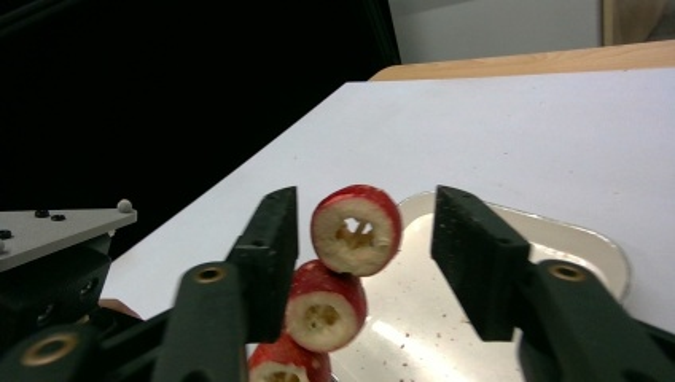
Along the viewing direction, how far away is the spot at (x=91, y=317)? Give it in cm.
13.5
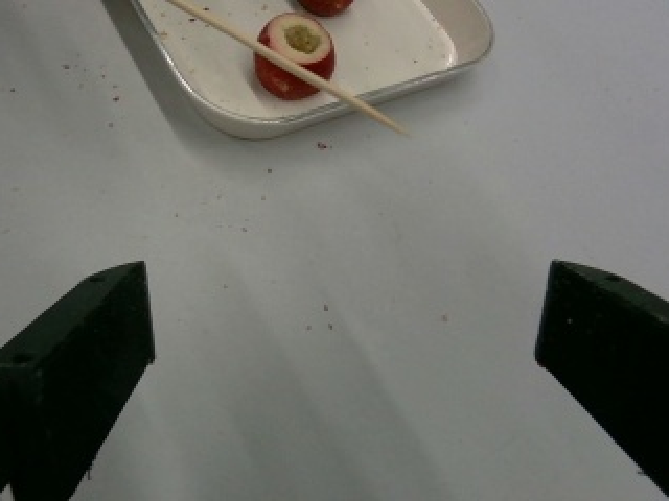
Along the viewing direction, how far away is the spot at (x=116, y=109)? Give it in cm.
15.5
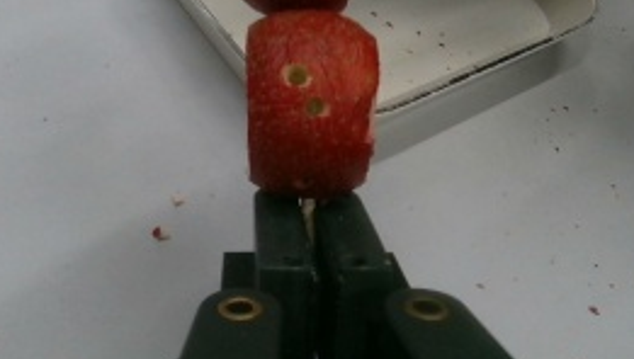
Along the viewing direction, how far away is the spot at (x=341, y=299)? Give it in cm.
7.3
